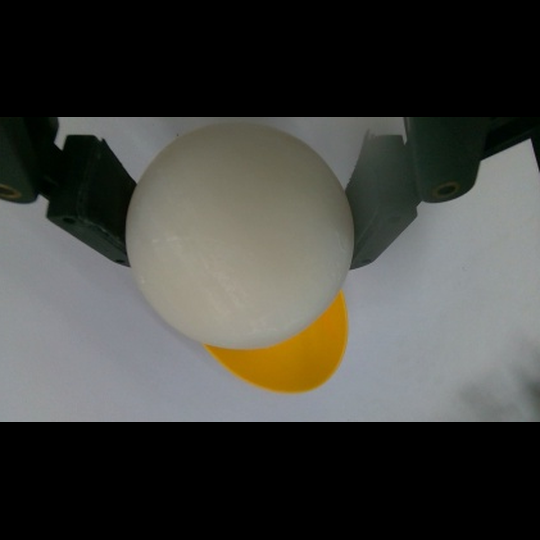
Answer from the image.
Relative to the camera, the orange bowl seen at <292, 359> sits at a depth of 0.17 meters.
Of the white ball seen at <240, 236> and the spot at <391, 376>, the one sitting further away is the spot at <391, 376>.
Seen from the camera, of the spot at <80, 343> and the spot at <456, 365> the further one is the spot at <456, 365>.
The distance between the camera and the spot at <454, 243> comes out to 0.20 meters.
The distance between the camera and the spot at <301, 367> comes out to 0.17 meters.
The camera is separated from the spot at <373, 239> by 0.08 meters.
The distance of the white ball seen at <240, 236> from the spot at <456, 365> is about 0.26 meters.
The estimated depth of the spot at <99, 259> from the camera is 0.17 meters.
